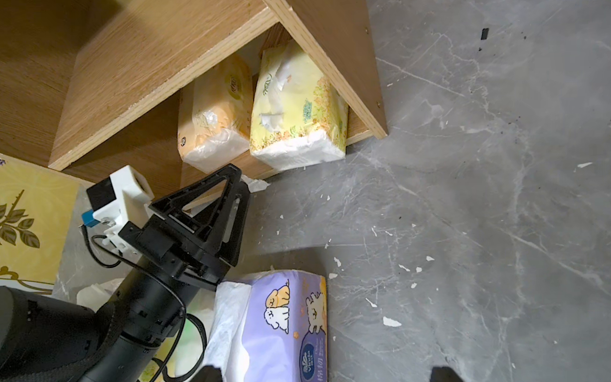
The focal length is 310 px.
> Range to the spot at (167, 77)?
243 mm.
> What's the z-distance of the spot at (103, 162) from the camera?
385 mm.
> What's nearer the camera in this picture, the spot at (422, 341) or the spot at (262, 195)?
The spot at (422, 341).
